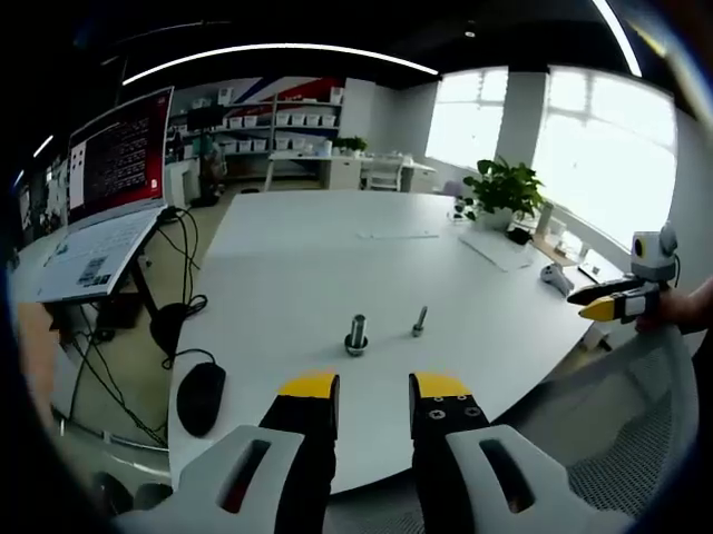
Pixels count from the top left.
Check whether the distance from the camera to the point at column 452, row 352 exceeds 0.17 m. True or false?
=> True.
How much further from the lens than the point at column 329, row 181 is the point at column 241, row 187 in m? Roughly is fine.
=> 1.2 m.
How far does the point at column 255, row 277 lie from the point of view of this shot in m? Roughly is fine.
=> 0.5 m.
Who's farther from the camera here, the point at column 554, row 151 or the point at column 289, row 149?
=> The point at column 289, row 149.
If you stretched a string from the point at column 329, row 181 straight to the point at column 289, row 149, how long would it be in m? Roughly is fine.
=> 3.0 m.
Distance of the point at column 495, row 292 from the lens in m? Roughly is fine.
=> 0.5 m.
